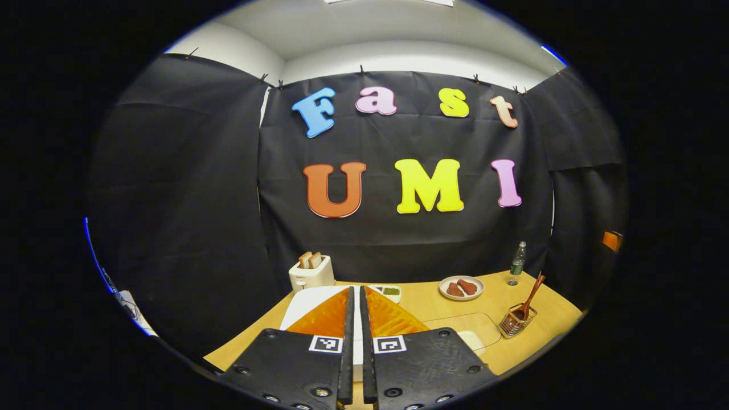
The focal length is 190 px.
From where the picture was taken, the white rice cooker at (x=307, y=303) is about 339 mm away.
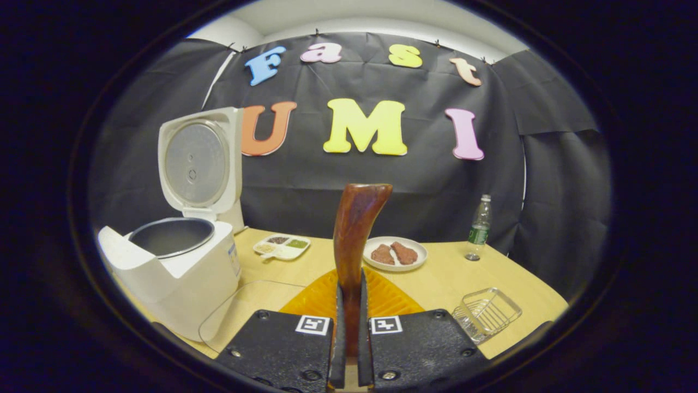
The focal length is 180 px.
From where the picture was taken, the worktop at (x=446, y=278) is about 348 mm away.
